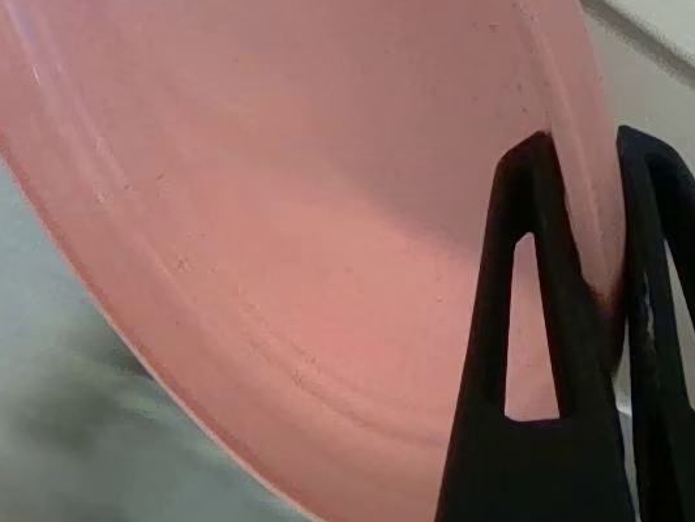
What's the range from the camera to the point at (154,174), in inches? about 9 in
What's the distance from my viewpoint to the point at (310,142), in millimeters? about 193 mm
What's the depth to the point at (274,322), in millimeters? about 210 mm
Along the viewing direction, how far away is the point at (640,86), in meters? about 0.52 m
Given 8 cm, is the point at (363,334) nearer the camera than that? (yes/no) no
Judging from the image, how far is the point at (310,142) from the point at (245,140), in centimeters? about 2 cm
